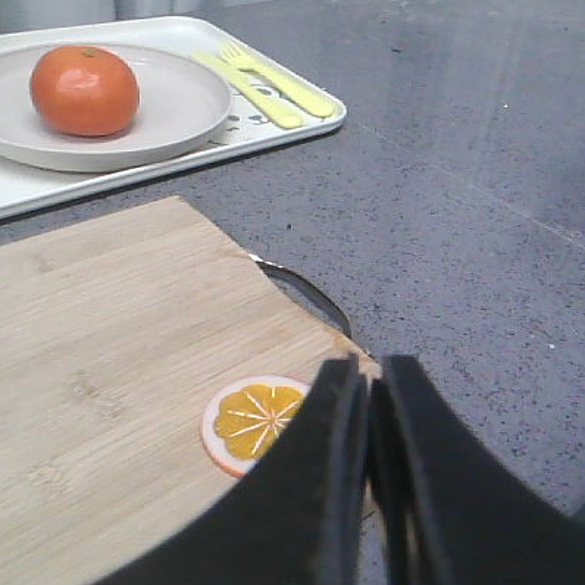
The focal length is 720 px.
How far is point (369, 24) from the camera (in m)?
0.86
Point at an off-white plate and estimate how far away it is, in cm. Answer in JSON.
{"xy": [185, 100], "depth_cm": 60.6}
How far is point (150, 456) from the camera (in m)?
0.30
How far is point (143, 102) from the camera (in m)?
0.59
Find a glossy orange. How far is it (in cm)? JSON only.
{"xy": [84, 88], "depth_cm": 49.3}
